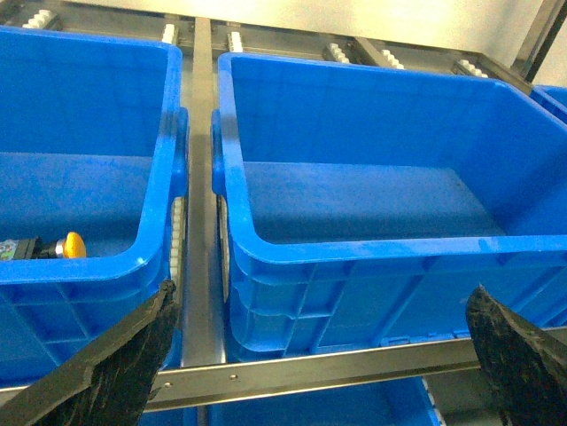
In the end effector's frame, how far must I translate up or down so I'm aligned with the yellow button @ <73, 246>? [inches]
down by 4.9
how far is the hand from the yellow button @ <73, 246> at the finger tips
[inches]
13.0
